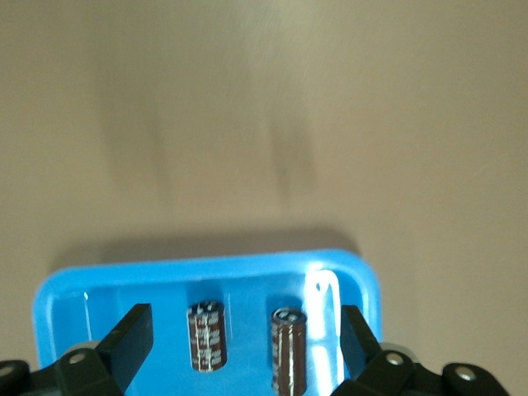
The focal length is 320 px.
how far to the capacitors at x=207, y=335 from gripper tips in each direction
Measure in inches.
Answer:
Left 1.3 in, down 1.7 in and forward 2.8 in.
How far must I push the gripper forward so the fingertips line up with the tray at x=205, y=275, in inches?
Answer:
~2.7 in.
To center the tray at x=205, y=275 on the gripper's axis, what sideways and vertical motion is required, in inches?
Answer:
Left 1.3 in and up 0.1 in.
